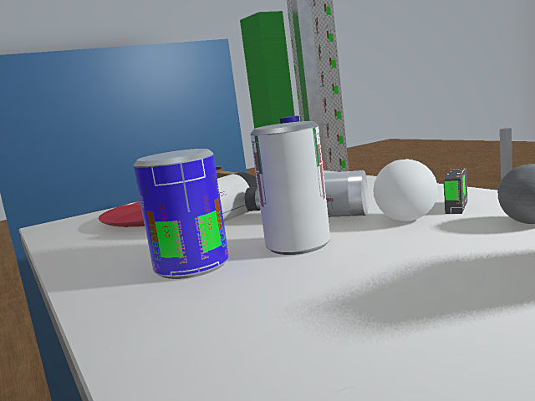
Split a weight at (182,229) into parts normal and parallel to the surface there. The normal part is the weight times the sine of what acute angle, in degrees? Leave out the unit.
0
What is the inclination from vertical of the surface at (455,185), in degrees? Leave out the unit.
0
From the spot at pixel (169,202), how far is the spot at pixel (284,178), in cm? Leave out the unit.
11
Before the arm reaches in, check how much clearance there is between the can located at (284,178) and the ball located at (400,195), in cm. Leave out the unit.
6
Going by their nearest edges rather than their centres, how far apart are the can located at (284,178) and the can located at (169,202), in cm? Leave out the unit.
4
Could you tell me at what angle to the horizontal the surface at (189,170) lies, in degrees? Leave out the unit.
90
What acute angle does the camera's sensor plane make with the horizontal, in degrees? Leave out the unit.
78
